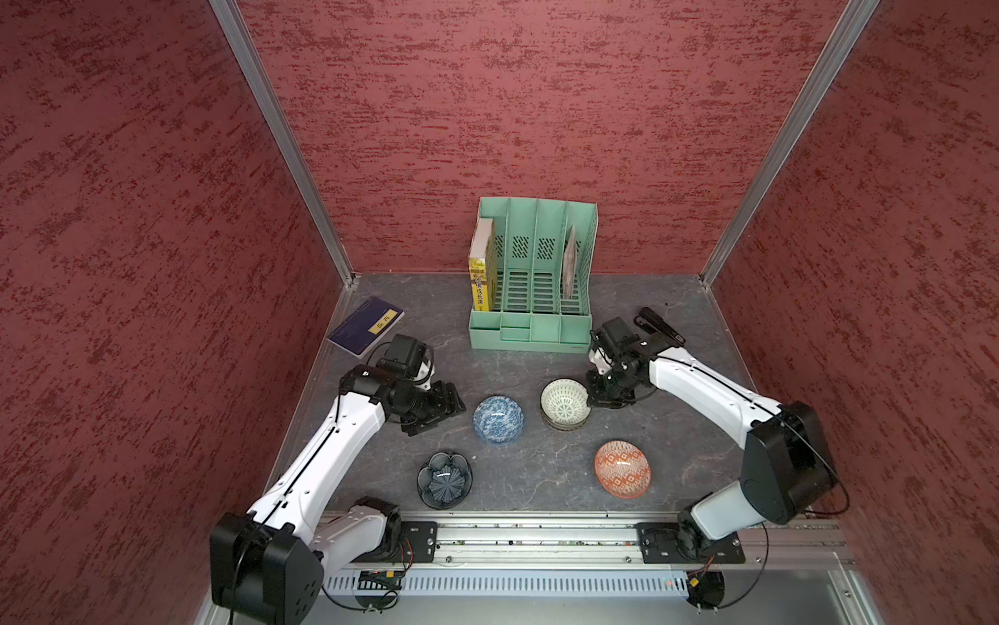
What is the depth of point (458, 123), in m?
0.89
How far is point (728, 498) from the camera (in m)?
0.56
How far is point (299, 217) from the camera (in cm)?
99.5
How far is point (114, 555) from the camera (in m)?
0.53
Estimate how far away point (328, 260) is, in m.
1.17
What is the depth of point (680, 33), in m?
0.75
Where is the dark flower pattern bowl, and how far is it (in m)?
(444, 480), 0.823 m
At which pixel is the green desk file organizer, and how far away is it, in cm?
(544, 248), 118.2 cm
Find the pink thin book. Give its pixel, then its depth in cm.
(570, 252), 103.0 cm
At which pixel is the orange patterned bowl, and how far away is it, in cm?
(623, 470), 84.0 cm
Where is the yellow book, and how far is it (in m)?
(482, 254), 0.902 m
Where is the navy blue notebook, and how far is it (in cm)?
(362, 327), 109.2 cm
